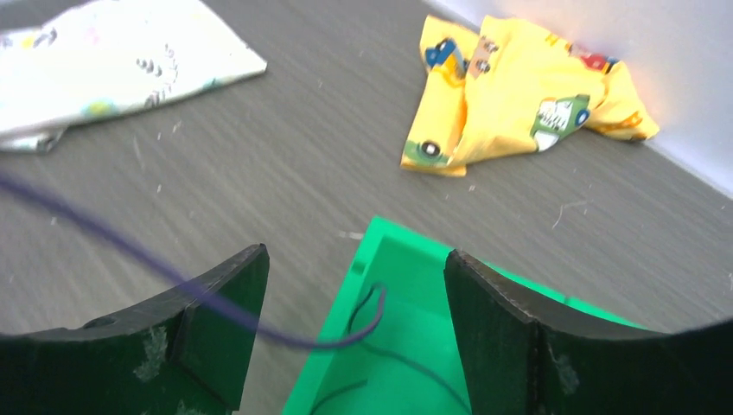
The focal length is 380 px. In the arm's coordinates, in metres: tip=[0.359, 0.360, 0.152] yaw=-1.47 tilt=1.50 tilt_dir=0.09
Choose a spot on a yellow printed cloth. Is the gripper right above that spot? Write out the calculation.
Yellow printed cloth: at (520, 88)
Going straight down, the gripper lands at: (339, 307)
Offset right in the picture ≈ 0.191 m
Offset up in the picture ≈ 0.269 m
Picture right, in the arm's axes = (cos(yaw), sin(yaw)) = (cos(-1.47), sin(-1.47)) = (0.101, -0.995)
Picture up, in the arm's axes = (-sin(yaw), cos(yaw)) = (0.995, 0.101)
Move = offset right × picture right + offset up × picture up = 0.191 × (0.101, -0.995) + 0.269 × (0.995, 0.101) = (0.287, -0.163) m
Target = tip + move = (0.359, 0.360) + (0.287, -0.163) = (0.646, 0.197) m
Distance to move = √(0.287² + (-0.163)²) = 0.330 m
Lined up (within 0.02 m)? 0.330 ≥ 0.02, so no
